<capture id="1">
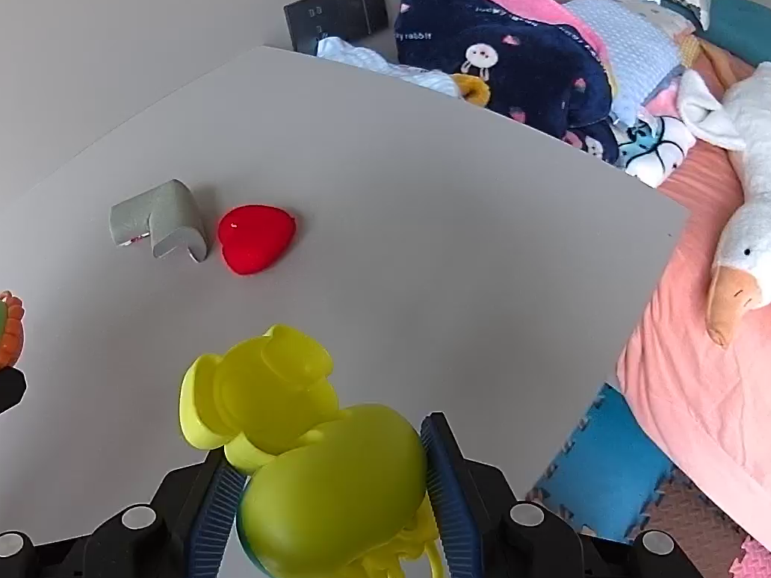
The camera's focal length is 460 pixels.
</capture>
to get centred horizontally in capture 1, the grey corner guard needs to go right.
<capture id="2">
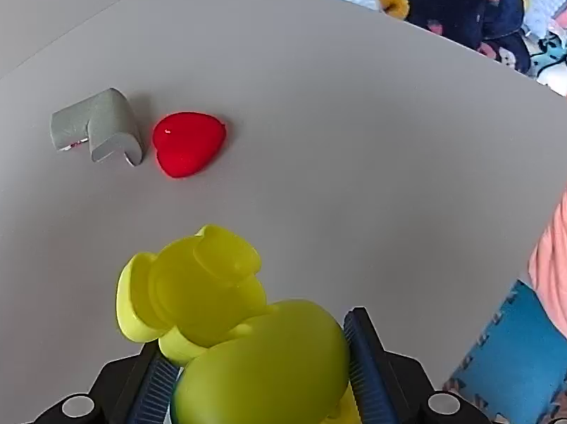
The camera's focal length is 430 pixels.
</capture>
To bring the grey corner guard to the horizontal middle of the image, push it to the right.
